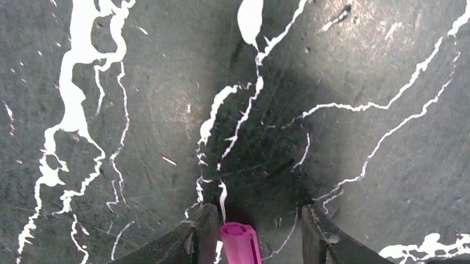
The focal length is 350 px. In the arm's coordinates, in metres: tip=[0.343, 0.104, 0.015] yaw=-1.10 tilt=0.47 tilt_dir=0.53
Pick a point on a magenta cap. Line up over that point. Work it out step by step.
Magenta cap: pixel (242, 263)
Spot straight below the gripper: (258, 208)
Offset right in the picture ≈ -0.006 m
Offset up in the picture ≈ -0.024 m
Picture right, in the arm's axes = (cos(yaw), sin(yaw)) = (cos(-1.10), sin(-1.10)) = (0.454, -0.891)
Picture up, in the arm's axes = (-sin(yaw), cos(yaw)) = (0.891, 0.454)
Move = offset right × picture right + offset up × picture up = -0.006 × (0.454, -0.891) + (-0.024) × (0.891, 0.454) = (-0.024, -0.006) m
Target = tip + move = (0.343, 0.104) + (-0.024, -0.006) = (0.319, 0.098) m
Length of the move = √((-0.024)² + (-0.006)²) = 0.025 m
Lined up already (within 0.02 m)? 0.025 ≥ 0.02, so no
